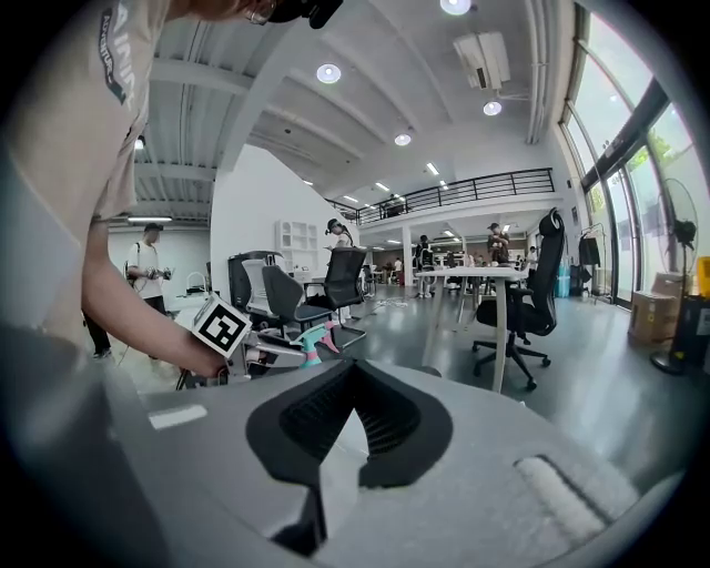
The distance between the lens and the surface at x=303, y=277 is 3.49 m.
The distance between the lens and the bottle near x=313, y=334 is 0.32 m.
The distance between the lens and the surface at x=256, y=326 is 1.93 m.
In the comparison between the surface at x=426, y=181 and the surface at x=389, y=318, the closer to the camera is the surface at x=389, y=318.
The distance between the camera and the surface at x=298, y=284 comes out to 1.10 m.
